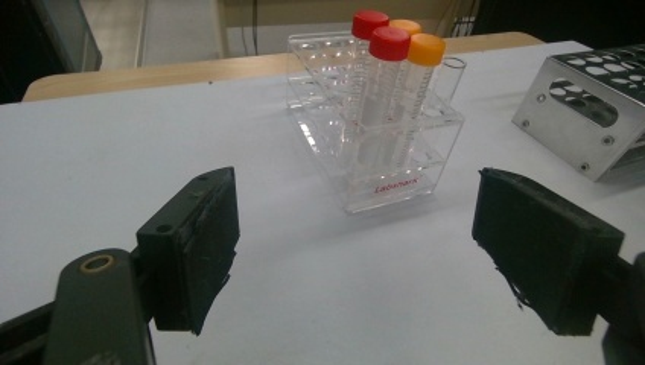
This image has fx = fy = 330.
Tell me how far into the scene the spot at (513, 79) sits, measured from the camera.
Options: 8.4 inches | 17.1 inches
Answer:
17.1 inches
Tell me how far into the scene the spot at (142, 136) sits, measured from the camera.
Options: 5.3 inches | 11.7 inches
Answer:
11.7 inches
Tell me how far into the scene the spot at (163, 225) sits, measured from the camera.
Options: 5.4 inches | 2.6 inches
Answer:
2.6 inches
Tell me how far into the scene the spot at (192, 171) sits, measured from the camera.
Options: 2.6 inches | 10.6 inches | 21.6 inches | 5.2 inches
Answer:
10.6 inches
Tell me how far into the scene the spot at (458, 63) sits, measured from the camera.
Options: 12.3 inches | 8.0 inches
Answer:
8.0 inches
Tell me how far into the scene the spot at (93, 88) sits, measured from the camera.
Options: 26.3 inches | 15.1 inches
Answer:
15.1 inches
